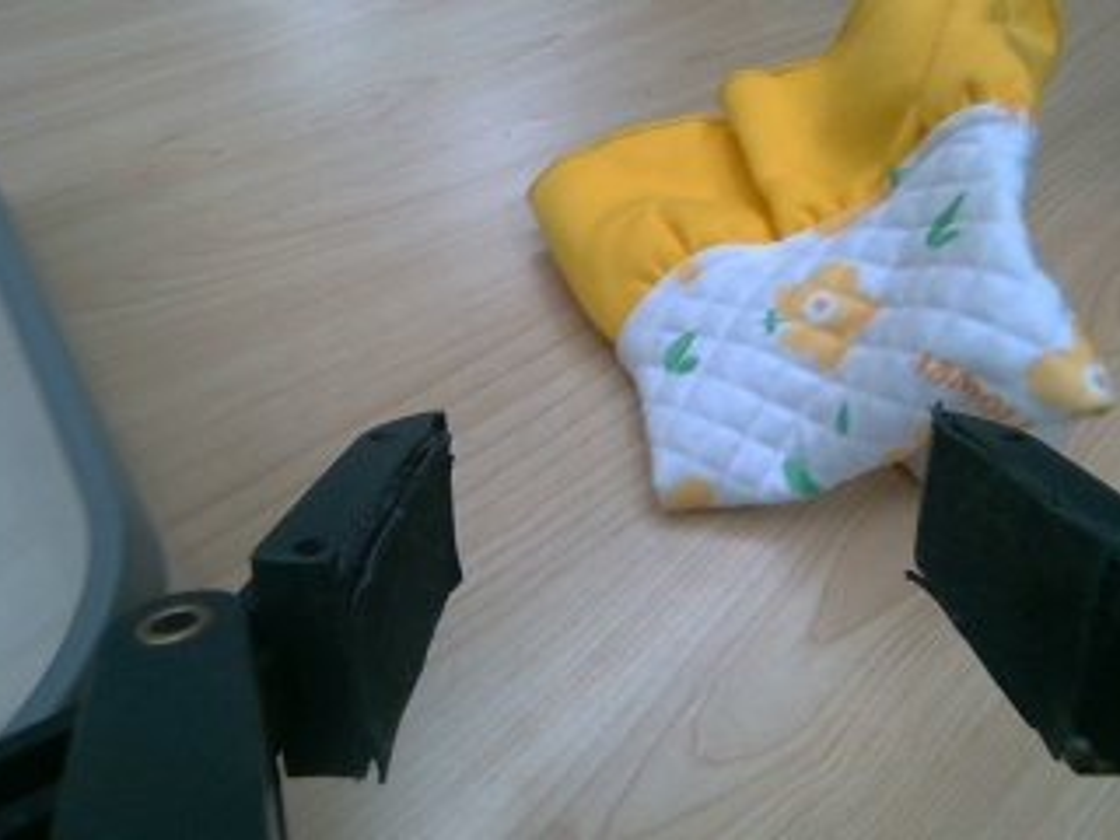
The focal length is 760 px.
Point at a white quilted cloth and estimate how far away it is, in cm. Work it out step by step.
Pixel: (796, 341)
Edges: (634, 380), (1033, 259)
Size in the image = sqrt((1033 - 634)**2 + (380 - 259)**2) = 417 px
Actual size ~ 10.6 cm
Distance from the camera = focal length * actual size / size in the image = 760 * 10.6 / 417 = 19.3 cm
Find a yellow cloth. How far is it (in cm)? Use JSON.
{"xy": [687, 183], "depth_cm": 25.7}
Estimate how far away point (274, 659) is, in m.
0.070
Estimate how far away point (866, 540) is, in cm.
21.2
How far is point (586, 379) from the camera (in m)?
0.241
